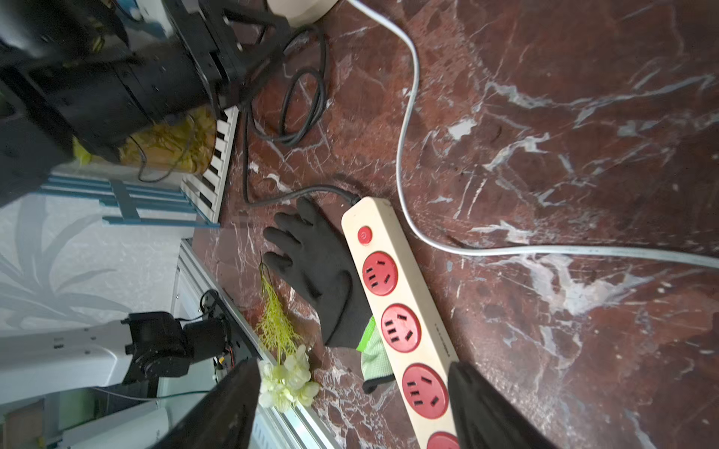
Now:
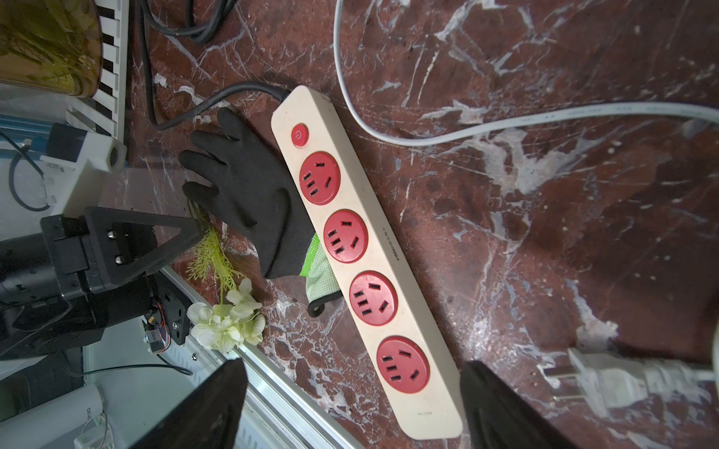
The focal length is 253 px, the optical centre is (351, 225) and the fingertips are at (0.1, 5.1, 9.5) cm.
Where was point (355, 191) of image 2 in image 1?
[410, 290]
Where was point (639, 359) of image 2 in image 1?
out of view
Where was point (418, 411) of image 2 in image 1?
out of view
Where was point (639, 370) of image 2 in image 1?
out of view
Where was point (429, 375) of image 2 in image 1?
out of view
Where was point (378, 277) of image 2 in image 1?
[430, 372]
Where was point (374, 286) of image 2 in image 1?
[426, 380]
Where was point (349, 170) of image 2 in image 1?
[406, 270]
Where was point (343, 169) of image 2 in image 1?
[400, 269]
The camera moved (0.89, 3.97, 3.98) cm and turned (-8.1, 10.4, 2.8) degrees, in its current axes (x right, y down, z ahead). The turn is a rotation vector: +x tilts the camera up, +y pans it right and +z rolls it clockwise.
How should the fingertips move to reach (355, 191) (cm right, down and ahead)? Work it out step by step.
Match in image 1: (410, 290)
Lens distortion: small, but non-square pixels can throw off triangulation
Depth: about 17.5 cm
Right of the camera: about 0.3 cm
Down from the camera: about -2.2 cm
From the fingertips = (right, down, depth) - fingertips = (0.3, -2.2, 17.5) - (0.1, 5.1, 9.5) = (0.2, -7.3, 8.0) cm
If I closed now, would that point be between the fingertips? no
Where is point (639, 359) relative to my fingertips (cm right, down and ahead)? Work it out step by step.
Match in image 1: out of view, so can't triangulate
Depth: about 13.6 cm
Right of the camera: about 15.6 cm
Down from the camera: about 6.7 cm
From the fingertips = (right, down, depth) - fingertips = (15.6, 6.7, 13.6) - (0.1, 5.1, 9.5) = (15.5, 1.6, 4.1) cm
If I closed now, would that point be between the fingertips? no
